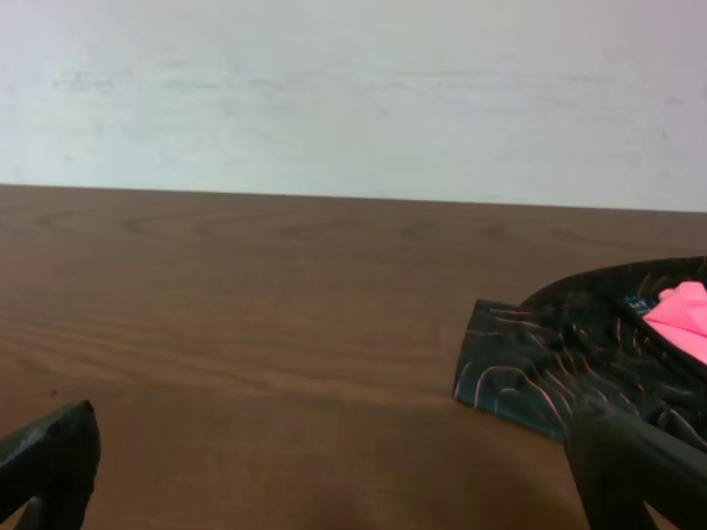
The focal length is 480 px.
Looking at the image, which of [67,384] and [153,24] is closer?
[67,384]

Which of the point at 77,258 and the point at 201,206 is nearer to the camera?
the point at 77,258

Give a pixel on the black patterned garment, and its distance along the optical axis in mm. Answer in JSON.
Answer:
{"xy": [584, 354], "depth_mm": 352}

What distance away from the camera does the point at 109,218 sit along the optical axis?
1.843 ft

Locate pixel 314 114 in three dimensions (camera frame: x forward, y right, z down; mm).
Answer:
(547, -46, -174)

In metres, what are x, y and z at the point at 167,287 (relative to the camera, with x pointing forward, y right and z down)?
(0.437, -0.174, 0.021)

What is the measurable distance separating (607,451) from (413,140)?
0.502 meters

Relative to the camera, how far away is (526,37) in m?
0.492

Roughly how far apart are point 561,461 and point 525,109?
378mm

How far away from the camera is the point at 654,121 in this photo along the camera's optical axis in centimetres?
52.6

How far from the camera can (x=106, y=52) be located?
21.07 inches

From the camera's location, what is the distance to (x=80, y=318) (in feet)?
1.299

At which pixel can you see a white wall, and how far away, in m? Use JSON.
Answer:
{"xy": [333, 89], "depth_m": 0.532}

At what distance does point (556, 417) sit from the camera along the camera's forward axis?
0.308 meters

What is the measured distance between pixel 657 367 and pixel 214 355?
0.319 meters

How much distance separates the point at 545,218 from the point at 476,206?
0.079 meters

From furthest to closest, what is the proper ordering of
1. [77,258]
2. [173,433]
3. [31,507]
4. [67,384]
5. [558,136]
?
[558,136]
[77,258]
[67,384]
[173,433]
[31,507]

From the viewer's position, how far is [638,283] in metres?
0.428

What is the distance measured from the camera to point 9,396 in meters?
0.320
